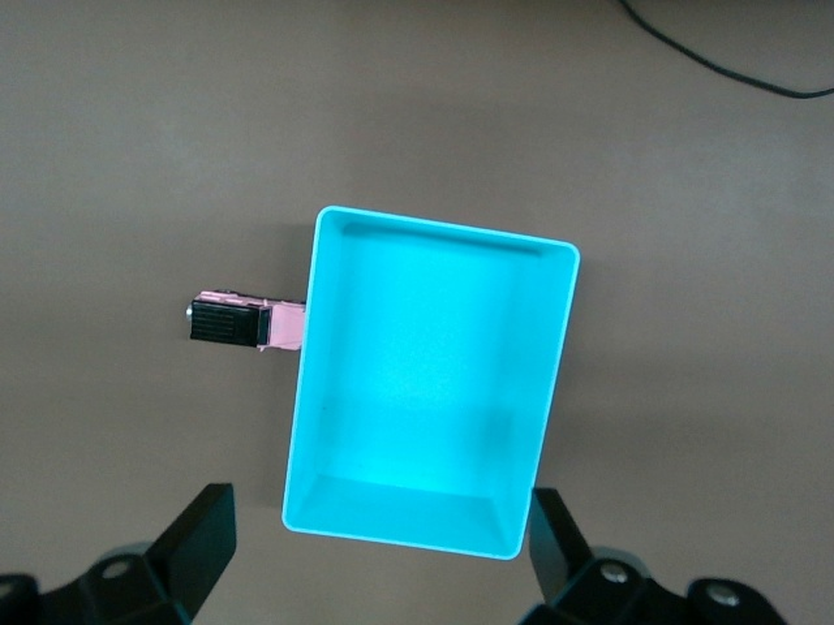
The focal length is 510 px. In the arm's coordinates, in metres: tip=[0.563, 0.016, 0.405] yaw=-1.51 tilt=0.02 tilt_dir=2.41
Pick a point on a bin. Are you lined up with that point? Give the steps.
Bin: at (430, 366)
Going straight down, the gripper lands at: (411, 321)
Offset right in the picture ≈ 0.021 m
Offset up in the picture ≈ -0.052 m
Picture right, in the arm's axes = (cos(yaw), sin(yaw)) = (cos(-1.51), sin(-1.51)) = (0.061, -0.998)
Picture up, in the arm's axes = (-sin(yaw), cos(yaw)) = (0.998, 0.061)
Move = offset right × picture right + offset up × picture up = 0.021 × (0.061, -0.998) + (-0.052) × (0.998, 0.061) = (-0.051, -0.024) m
Goal = tip + move = (0.563, 0.016) + (-0.051, -0.024) = (0.512, -0.008) m
Length of the move = √((-0.051)² + (-0.024)²) = 0.056 m
Lined up (within 0.02 m)? 0.056 ≥ 0.02, so no
